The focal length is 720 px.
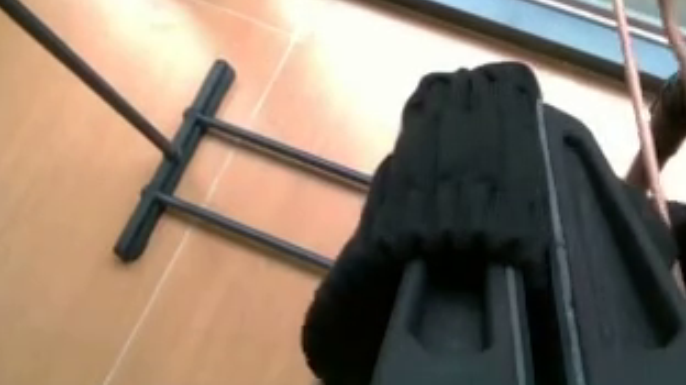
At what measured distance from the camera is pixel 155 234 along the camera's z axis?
1.322 metres

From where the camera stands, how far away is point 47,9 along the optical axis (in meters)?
1.506

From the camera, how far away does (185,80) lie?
1.401 metres

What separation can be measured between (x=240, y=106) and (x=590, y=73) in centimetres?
65.4

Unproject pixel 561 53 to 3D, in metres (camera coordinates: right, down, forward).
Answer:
(0.403, -0.255, 1.249)

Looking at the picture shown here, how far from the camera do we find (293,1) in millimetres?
1413

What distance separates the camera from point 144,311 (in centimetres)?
128.5

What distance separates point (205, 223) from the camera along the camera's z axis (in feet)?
4.298

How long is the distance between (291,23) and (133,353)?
25.93 inches

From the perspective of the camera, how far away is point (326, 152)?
1.303 meters

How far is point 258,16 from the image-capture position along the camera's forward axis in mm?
1416

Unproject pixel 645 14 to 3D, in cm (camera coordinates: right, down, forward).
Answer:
(54.4, -32.1, 119.4)

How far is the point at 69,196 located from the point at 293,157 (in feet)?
1.363

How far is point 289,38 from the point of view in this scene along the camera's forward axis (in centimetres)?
138.8

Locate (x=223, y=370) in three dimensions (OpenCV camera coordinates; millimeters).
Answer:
(-190, 292, 1228)

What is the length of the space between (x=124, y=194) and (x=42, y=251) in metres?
0.167
